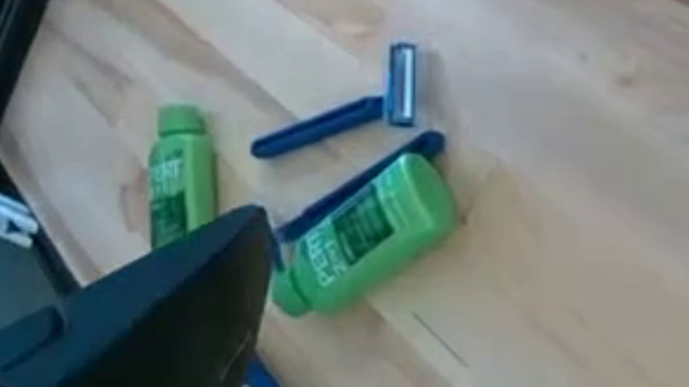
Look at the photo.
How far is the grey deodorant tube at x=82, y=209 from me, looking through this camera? Grey deodorant tube not found.
Point to the table, then give the depth in inches. x=664, y=168, 10.3in
